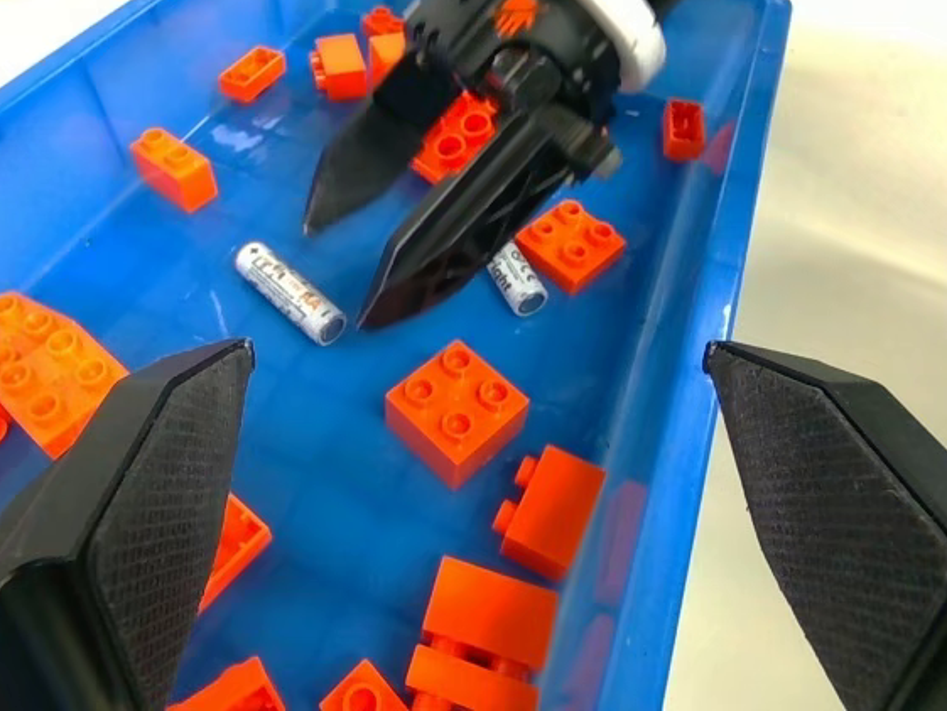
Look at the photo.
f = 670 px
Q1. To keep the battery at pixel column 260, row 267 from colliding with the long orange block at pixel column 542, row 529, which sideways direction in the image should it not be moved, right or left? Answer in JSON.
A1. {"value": "right"}

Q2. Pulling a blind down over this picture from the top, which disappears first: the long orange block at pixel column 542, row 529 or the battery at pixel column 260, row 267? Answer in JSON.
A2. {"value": "the battery"}

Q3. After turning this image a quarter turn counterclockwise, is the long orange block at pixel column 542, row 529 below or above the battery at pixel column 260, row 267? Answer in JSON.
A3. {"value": "above"}

